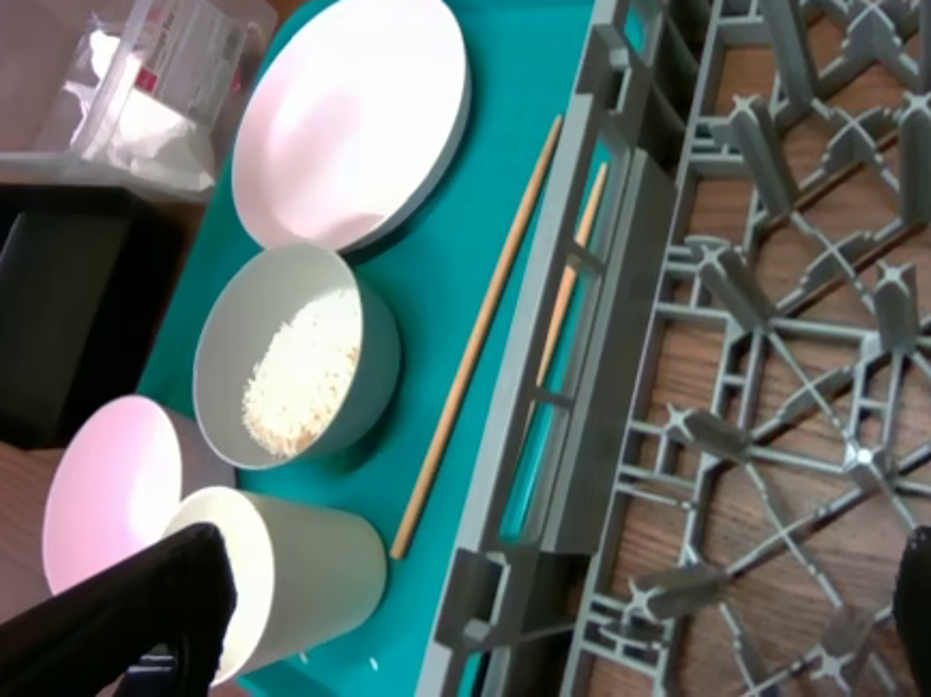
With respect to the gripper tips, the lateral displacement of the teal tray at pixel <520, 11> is 2.7 centimetres left.
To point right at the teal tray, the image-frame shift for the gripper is up.
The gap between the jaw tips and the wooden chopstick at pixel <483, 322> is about 26.5 centimetres.
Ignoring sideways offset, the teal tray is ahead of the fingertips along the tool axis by 38.0 centimetres.
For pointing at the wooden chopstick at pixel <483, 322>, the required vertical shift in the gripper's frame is down.
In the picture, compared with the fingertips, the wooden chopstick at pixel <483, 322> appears higher.
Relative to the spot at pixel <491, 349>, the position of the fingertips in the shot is lower.
